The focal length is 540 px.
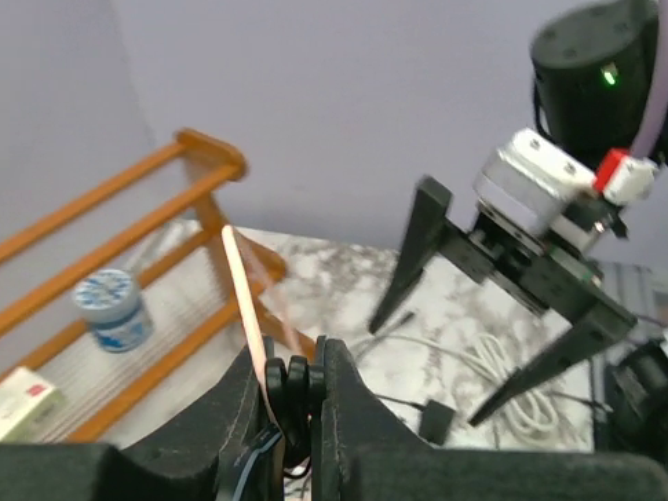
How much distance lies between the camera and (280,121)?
861 millimetres

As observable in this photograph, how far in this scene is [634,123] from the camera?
1.010 feet

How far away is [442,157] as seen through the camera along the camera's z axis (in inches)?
32.35

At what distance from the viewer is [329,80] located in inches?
31.16

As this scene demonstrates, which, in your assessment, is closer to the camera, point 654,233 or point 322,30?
point 322,30

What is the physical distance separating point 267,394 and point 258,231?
2.861 ft

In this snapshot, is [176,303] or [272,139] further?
[272,139]

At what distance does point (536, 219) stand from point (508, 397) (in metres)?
0.137

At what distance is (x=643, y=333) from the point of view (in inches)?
29.96

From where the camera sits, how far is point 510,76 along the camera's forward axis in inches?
28.22

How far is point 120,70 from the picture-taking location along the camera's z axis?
847 mm

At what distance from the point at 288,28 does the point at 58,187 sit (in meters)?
0.387

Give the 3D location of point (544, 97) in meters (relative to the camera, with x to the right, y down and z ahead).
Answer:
(0.121, -0.088, 0.317)

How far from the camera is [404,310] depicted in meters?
0.816

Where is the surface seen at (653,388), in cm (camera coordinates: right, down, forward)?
(32.7, 14.2, 54.6)

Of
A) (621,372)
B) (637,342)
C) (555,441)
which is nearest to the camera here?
(621,372)

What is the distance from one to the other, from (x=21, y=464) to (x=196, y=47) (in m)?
0.863

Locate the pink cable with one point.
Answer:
(244,299)
